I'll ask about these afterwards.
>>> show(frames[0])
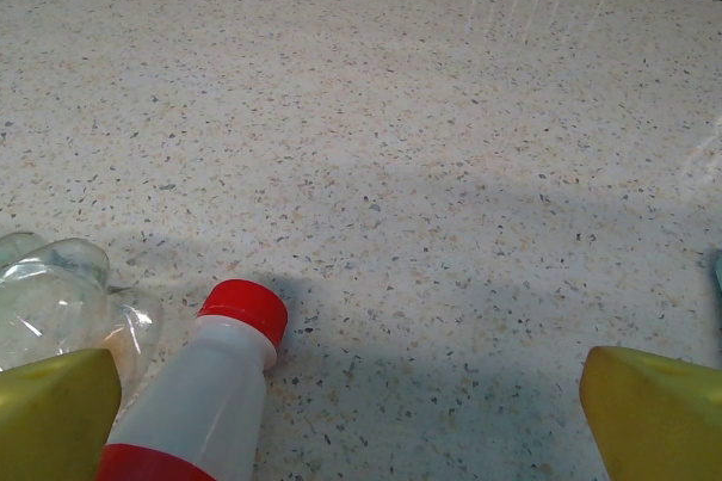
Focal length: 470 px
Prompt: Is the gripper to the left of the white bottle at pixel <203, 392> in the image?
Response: no

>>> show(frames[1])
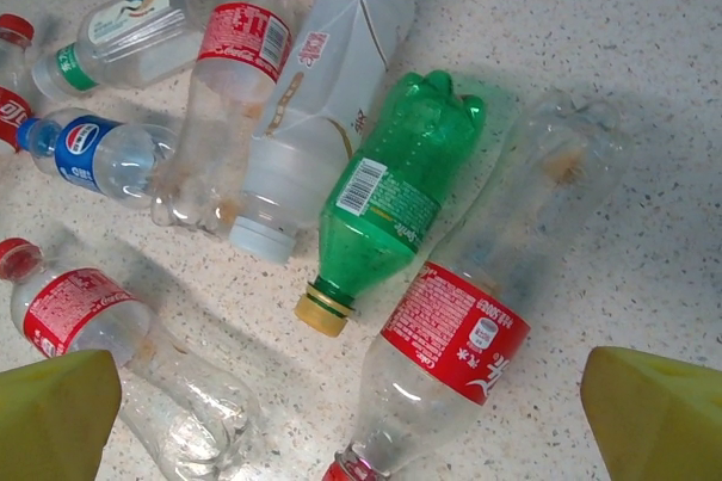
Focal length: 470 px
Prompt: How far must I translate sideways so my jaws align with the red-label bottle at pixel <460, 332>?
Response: 2.1 inches right

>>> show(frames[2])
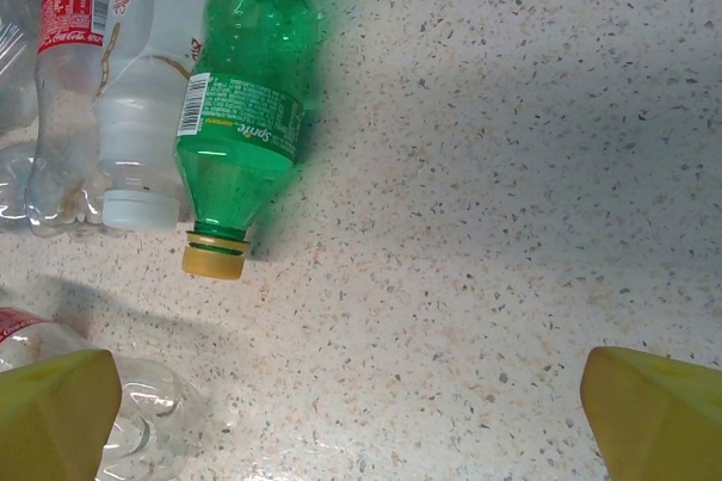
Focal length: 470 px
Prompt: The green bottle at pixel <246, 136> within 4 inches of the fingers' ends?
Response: no

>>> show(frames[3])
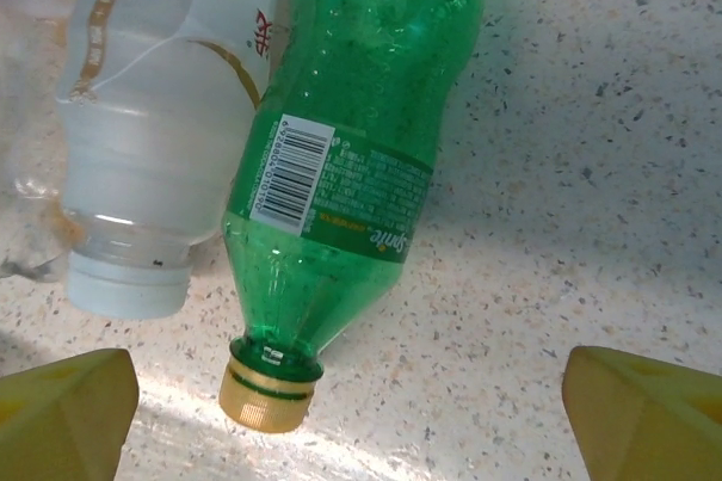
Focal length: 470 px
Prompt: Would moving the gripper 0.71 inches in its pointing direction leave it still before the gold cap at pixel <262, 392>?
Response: yes

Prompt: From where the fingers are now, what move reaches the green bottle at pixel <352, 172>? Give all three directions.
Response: 0.1 inches right / 0.9 inches up / 1.9 inches forward

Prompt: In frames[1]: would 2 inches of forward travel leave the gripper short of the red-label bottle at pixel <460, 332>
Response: yes

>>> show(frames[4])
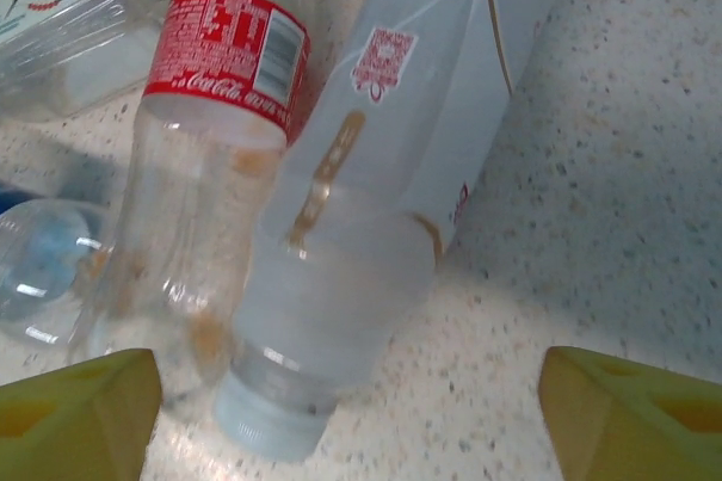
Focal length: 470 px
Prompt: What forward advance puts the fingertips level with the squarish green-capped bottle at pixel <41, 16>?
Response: approximately 5.9 inches

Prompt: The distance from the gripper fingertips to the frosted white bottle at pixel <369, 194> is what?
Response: approximately 2.3 inches

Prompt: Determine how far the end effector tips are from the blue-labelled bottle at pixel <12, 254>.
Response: approximately 6.3 inches

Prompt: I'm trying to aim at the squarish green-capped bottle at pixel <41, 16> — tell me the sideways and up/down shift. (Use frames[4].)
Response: 5.3 inches left / 2.1 inches up

